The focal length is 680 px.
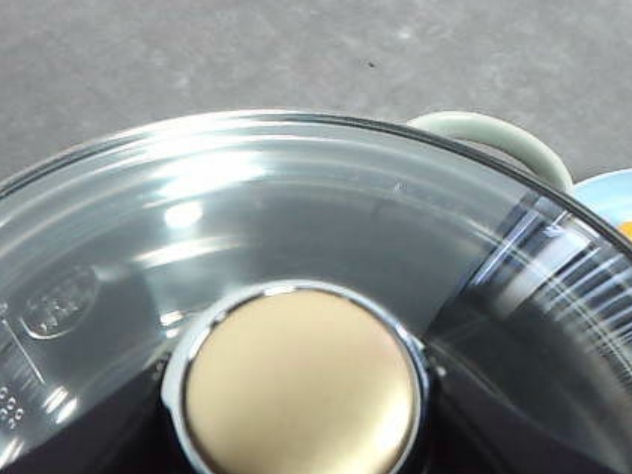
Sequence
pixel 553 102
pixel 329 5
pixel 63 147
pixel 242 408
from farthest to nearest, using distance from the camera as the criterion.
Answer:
pixel 329 5 → pixel 553 102 → pixel 63 147 → pixel 242 408

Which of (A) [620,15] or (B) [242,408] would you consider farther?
(A) [620,15]

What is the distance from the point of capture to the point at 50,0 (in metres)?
0.470

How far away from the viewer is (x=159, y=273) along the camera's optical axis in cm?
17.9

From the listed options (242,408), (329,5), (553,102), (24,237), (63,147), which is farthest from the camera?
(329,5)

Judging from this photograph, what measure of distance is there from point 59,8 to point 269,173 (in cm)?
35.7

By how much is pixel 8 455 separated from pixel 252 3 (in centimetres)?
38.7

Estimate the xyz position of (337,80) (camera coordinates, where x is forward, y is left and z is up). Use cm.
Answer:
(43.9, -1.3, 10.1)

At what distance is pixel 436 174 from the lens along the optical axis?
176mm

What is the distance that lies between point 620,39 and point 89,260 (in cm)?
42.6

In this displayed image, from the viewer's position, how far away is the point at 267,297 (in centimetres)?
10.7

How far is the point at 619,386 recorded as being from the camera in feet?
0.512

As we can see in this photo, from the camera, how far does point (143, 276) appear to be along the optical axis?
17.8cm

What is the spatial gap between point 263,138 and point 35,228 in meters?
0.062

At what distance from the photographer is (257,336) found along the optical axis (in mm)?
104

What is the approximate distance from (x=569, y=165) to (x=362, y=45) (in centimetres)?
15.6

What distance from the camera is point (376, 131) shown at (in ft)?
0.589

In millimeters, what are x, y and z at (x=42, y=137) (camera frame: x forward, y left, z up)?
(398, 161, 59)

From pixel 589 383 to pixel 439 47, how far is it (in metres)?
0.344

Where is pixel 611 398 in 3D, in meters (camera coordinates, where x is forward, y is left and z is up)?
(0.156, -0.067, -0.037)

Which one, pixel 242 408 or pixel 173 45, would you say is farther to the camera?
pixel 173 45

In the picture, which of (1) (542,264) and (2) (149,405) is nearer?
(2) (149,405)

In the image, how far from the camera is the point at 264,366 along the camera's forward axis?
10.1 centimetres
